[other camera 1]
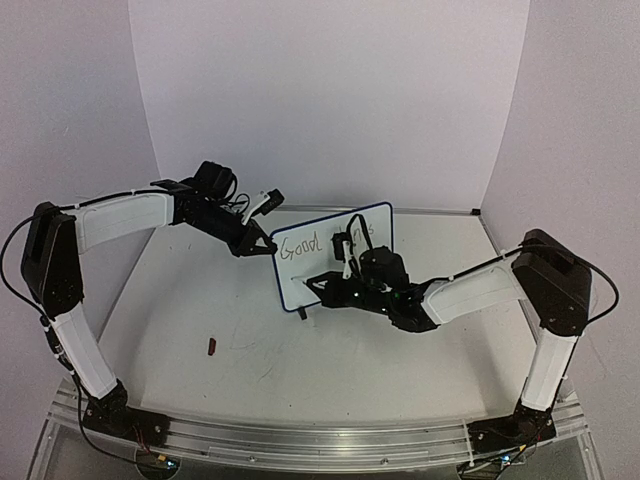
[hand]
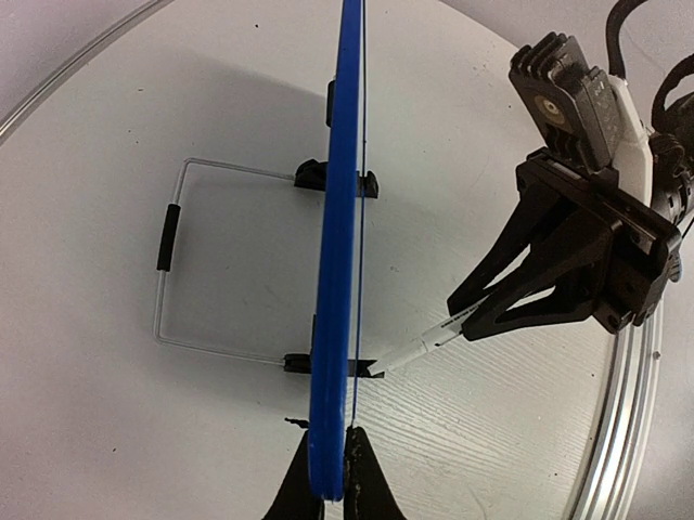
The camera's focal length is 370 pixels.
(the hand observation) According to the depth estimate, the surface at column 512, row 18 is 51.6 centimeters from the camera.
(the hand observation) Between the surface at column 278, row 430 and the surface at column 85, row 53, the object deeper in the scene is the surface at column 85, row 53.
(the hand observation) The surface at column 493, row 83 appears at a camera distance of 45.7 centimeters.
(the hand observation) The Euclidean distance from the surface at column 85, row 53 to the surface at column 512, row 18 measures 67.0 centimeters.
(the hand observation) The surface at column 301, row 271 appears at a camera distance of 29.7 centimeters.
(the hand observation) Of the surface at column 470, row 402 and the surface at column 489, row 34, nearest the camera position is the surface at column 470, row 402.
